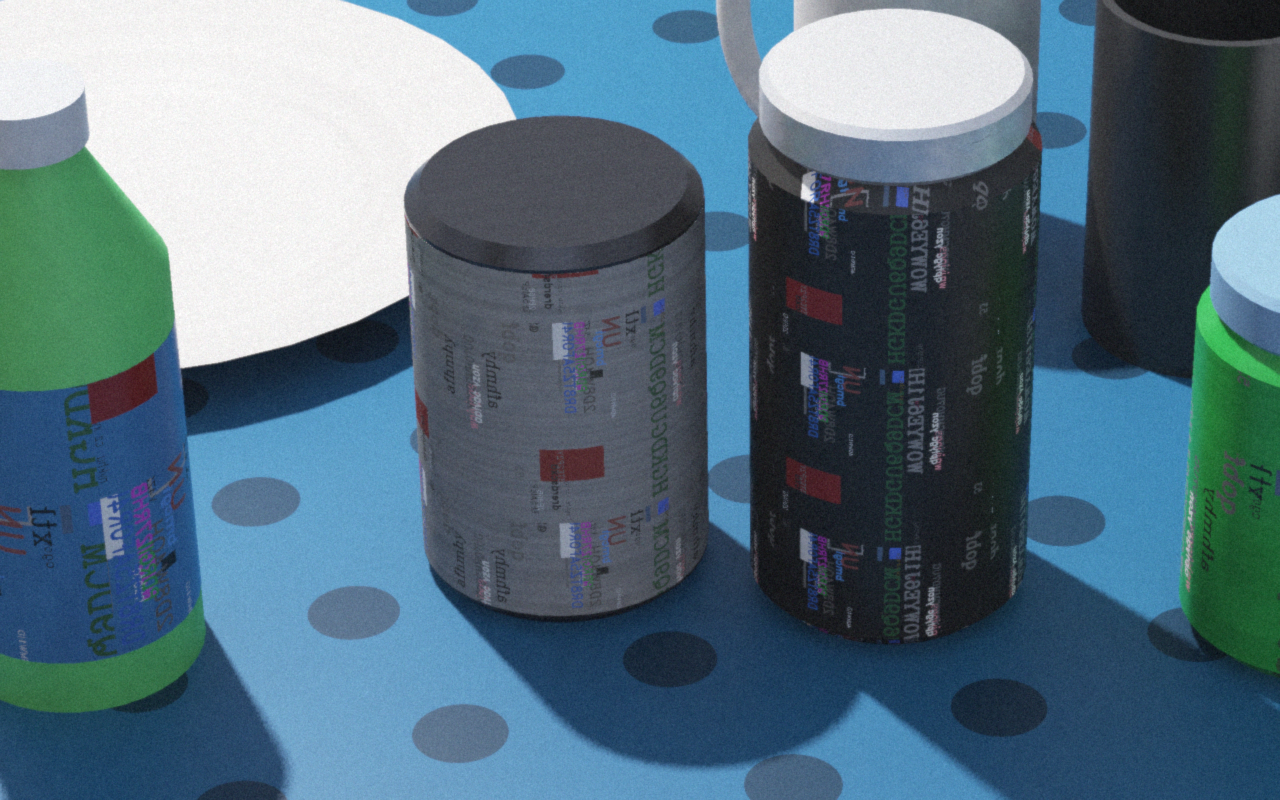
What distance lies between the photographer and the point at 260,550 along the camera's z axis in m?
1.035

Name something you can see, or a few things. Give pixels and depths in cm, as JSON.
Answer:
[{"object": "jar", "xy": [892, 323], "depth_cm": 93.7}]

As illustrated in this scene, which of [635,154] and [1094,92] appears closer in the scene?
[635,154]

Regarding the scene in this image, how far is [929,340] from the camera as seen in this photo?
3.085 ft

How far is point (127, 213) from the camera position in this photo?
0.935 meters

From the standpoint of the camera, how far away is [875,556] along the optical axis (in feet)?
3.193

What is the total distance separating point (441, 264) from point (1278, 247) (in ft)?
0.657

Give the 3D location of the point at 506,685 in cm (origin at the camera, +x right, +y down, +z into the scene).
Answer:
(-3.3, 7.1, 98.3)

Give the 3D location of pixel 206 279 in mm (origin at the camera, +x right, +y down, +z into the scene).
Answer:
(-125, -35, 1144)

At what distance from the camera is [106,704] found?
3.208ft

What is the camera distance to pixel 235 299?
113.4 cm

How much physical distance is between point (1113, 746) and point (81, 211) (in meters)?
0.278

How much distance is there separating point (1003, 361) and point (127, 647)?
22.5cm

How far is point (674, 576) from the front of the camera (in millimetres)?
1008

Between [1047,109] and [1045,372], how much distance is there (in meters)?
0.153

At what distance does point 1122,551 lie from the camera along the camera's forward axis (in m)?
1.027

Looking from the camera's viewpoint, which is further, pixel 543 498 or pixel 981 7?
pixel 981 7

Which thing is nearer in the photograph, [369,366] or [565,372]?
[565,372]
